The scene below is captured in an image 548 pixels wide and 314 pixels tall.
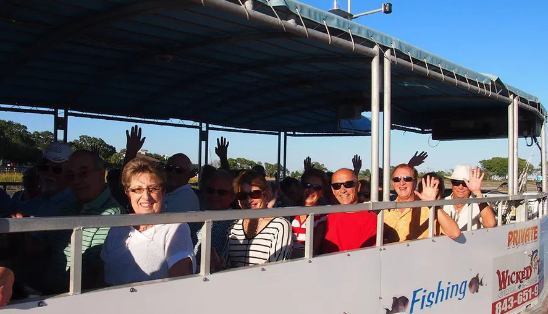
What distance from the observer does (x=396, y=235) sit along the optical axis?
434 cm

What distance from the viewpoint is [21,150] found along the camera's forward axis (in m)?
18.1

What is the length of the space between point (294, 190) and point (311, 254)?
3045 mm

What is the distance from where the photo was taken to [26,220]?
1.81 meters

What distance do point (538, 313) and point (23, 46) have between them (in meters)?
6.68

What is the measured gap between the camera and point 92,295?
207 cm

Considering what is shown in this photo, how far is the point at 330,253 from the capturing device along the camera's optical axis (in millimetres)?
3508

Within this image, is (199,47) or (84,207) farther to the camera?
(199,47)

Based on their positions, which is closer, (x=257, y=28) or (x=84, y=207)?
(x=84, y=207)

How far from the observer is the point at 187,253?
2.54 meters

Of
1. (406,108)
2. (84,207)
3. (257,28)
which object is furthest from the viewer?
(406,108)

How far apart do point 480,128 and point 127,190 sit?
21.3ft

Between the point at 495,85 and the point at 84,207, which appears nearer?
the point at 84,207

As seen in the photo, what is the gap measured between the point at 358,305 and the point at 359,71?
2.63 m

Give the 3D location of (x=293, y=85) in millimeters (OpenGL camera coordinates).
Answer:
(247, 895, -6183)

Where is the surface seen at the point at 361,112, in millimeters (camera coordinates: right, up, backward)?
(1205, 620, -6833)

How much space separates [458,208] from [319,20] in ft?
9.35

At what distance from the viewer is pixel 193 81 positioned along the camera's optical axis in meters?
6.13

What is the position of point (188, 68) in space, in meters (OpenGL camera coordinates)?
(-0.97, 1.00, -5.56)

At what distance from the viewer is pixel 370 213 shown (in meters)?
3.87

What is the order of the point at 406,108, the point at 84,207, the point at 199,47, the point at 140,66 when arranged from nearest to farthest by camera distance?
the point at 84,207 < the point at 199,47 < the point at 140,66 < the point at 406,108

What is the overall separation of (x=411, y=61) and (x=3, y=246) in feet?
10.8

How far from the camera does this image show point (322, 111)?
8305 millimetres
